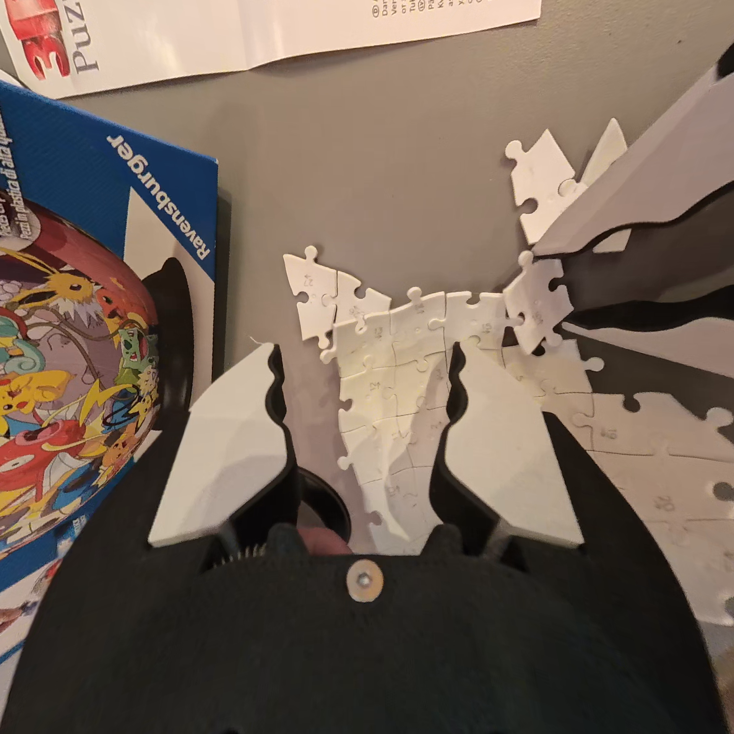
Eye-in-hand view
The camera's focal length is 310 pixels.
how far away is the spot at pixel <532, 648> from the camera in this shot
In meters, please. roughly 0.042 meters
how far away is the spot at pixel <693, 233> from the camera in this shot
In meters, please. roughly 0.114 meters
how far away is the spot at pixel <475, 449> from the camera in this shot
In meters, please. roughly 0.076 meters
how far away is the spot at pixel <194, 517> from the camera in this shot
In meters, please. roughly 0.062 meters
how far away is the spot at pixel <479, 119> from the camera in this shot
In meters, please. roughly 0.113 meters
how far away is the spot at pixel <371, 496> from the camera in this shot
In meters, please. roughly 0.141 meters
